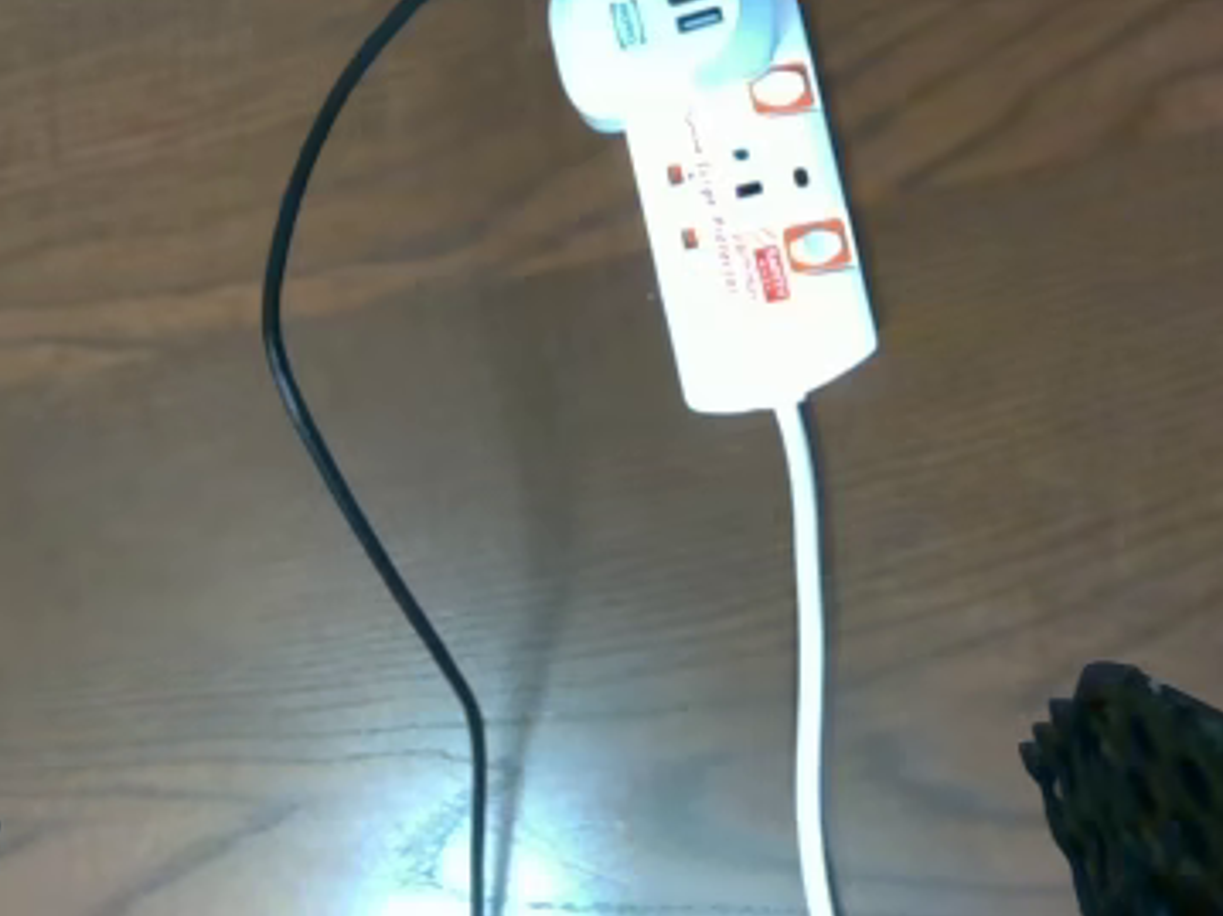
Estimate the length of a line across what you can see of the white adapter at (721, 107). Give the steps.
True size ≈ 6.6 cm
Edges: (623, 132), (818, 84)
Size in the image = sqrt((818 - 623)^2 + (132 - 84)^2) = 201 px
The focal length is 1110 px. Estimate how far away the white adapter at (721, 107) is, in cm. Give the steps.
Distance from the camera = focal length * true size / size in the image = 1110 * 6.6 / 201 = 36.4 cm
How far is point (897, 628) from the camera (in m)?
0.38
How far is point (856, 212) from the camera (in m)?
0.39
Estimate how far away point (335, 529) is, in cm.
42.3
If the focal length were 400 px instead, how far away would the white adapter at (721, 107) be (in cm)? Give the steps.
Distance from the camera = focal length * true size / size in the image = 400 * 6.6 / 201 = 13.1 cm
